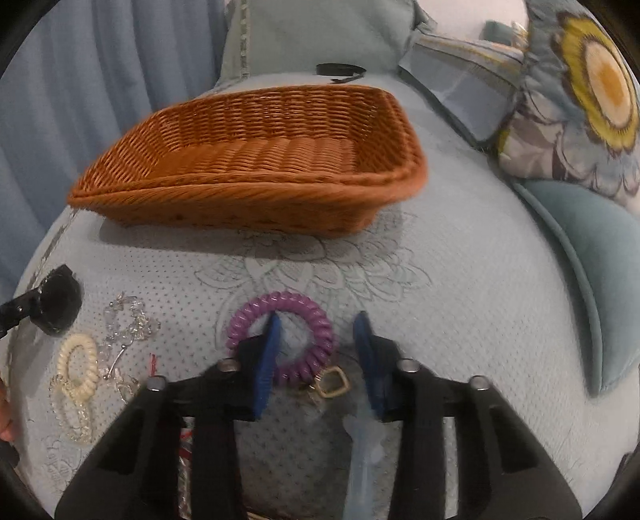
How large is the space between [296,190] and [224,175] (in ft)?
0.126

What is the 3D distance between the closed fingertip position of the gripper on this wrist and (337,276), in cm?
3.3

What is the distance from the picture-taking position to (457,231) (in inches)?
6.88

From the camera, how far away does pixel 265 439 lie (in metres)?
0.090

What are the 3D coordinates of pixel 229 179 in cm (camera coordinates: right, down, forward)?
(-4.3, -3.9, 10.8)

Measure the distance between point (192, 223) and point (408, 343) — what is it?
0.161 m

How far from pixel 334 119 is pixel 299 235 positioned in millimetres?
145

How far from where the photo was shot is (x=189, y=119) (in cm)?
23.8

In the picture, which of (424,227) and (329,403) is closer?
(329,403)

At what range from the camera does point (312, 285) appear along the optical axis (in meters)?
0.142

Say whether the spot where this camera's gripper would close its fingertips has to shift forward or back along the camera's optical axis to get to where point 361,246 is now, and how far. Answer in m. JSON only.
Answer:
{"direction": "forward", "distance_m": 0.032}

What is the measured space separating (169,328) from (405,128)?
19.3 cm

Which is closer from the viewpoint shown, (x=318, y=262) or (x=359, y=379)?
(x=359, y=379)

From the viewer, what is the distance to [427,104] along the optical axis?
0.449m

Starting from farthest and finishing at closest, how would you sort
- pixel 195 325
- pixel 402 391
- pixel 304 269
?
pixel 304 269, pixel 195 325, pixel 402 391

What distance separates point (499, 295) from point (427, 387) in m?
0.121

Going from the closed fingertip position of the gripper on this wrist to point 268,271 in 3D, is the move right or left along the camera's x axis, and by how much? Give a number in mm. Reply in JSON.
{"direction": "left", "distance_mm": 32}

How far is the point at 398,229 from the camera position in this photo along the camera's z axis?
0.563ft

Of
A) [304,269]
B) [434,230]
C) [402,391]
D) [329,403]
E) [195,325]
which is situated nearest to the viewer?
[402,391]

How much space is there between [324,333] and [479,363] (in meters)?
0.092

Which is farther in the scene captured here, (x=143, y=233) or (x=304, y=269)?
(x=143, y=233)

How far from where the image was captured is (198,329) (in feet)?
0.409

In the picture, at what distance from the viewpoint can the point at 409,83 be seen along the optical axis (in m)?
0.633

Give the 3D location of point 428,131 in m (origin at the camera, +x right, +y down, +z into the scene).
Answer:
(0.168, -0.197, 0.314)

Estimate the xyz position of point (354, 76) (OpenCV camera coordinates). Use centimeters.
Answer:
(10.7, -54.4, 57.8)

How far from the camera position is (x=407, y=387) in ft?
0.228

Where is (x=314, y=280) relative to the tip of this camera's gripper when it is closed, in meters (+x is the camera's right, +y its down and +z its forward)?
(-0.004, -0.025, 0.015)
